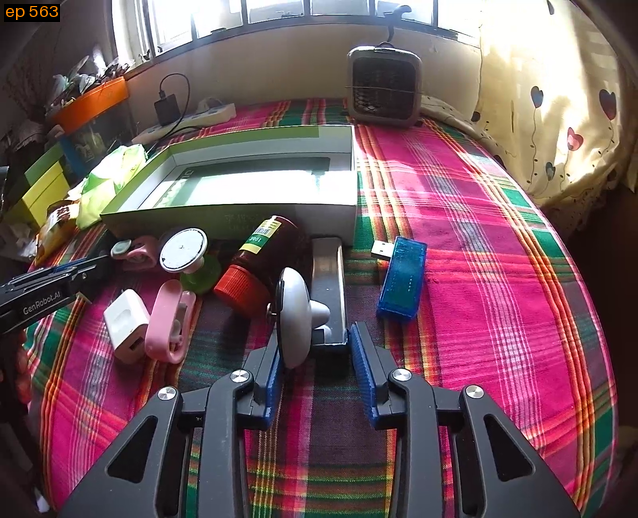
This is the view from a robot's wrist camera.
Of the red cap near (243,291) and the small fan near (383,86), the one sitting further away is the small fan.
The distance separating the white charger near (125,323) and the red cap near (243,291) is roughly 8.3 centimeters.
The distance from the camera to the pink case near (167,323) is 11.3 centimeters.
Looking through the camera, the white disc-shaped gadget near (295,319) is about 9.5 centimeters away.
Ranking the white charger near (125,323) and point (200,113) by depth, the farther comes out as point (200,113).
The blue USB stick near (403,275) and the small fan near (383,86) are 31.7 centimeters apart.
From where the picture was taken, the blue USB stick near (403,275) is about 13.4 centimeters away.
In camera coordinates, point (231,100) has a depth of 47.3 centimeters.
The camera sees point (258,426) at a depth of 6.1 centimeters.
